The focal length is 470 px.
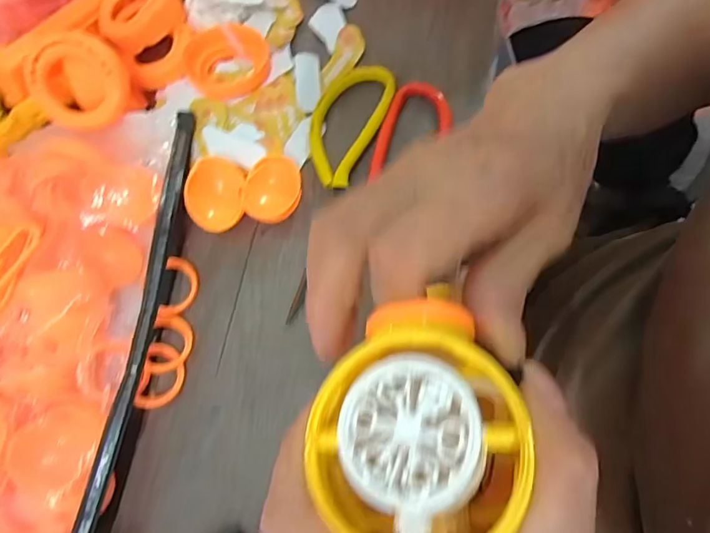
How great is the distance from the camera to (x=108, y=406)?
0.825 ft

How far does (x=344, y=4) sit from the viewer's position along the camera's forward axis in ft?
1.148

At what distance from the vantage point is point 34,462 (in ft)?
0.782

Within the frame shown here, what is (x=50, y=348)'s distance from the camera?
0.269 metres

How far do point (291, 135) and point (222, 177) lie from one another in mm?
56

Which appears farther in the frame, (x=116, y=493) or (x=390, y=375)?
(x=116, y=493)

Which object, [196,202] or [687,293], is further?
[196,202]

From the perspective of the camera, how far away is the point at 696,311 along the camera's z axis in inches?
7.15

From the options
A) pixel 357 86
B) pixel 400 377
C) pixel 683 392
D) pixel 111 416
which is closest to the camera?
pixel 400 377

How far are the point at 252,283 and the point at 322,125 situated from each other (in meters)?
0.119

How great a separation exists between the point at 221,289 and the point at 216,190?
6.2 centimetres

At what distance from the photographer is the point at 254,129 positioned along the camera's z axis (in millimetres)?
322

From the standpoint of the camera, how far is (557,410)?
133 millimetres

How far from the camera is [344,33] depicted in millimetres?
335

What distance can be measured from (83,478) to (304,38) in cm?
31.2

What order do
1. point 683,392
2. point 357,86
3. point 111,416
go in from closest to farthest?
point 683,392, point 111,416, point 357,86

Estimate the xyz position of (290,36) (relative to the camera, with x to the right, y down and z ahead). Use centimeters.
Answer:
(-4.7, -16.7, 34.5)

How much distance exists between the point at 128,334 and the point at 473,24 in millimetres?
303

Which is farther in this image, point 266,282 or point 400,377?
point 266,282

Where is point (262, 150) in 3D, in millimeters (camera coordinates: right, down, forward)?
(-62, -78, 316)

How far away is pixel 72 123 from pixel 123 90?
0.038 metres

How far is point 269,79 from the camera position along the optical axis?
1.090 feet

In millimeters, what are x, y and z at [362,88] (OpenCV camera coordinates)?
(5, -122, 326)
